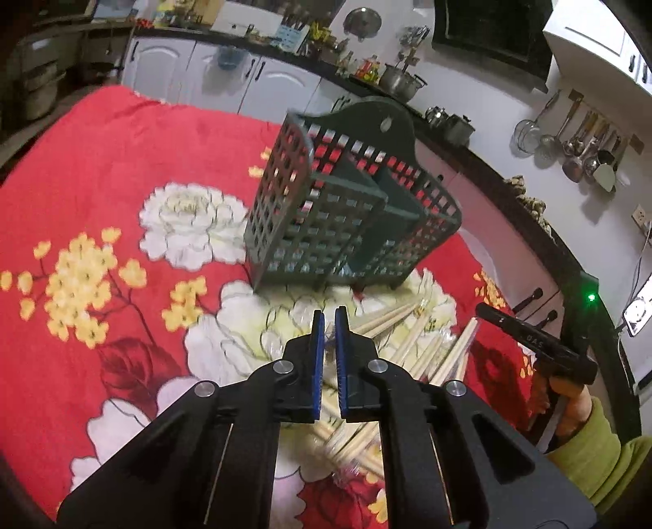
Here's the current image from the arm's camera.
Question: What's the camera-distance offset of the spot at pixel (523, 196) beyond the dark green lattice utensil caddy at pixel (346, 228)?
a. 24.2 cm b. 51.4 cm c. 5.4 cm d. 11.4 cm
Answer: b

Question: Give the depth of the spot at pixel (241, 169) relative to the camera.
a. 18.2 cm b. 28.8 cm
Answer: b

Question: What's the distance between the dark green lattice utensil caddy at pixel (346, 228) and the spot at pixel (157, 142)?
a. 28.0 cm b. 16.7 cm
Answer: a

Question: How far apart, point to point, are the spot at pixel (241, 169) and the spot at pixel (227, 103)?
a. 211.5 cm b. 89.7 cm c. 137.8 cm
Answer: c

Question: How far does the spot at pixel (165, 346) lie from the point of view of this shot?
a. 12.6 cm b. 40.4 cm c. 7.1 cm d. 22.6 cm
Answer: a

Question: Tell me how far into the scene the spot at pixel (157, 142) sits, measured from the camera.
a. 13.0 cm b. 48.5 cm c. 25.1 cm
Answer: c

